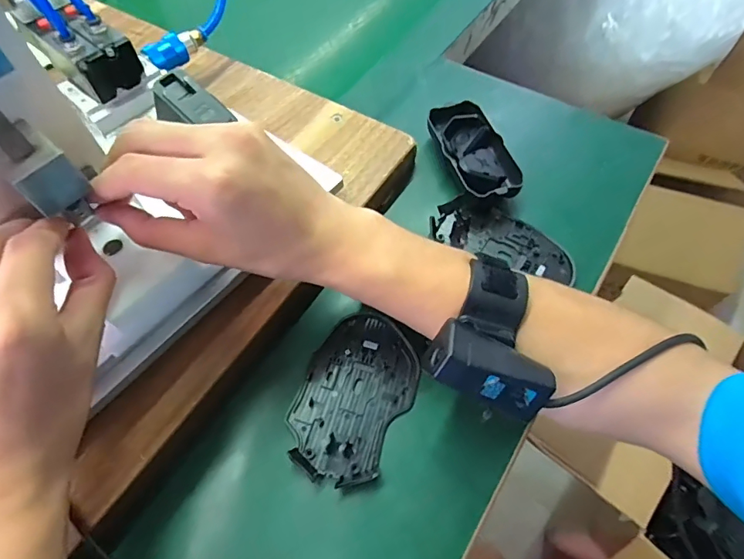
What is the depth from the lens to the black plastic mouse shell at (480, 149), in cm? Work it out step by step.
Edge pixels: (450, 105), (505, 198)
Actual size parallel to the image plane ≈ 9.6 cm
Apparent size = √((505 - 450)² + (198 - 105)²) = 108 px
Focal length ≈ 460 px
Distance = focal length · actual size / apparent size = 460 · 9.6 / 108 = 40.9 cm
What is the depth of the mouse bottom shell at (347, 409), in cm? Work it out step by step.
Edge pixels: (393, 319), (312, 481)
Actual size parallel to the image plane ≈ 12.3 cm
Apparent size = √((393 - 312)² + (481 - 319)²) = 181 px
Distance = focal length · actual size / apparent size = 460 · 12.3 / 181 = 31.3 cm
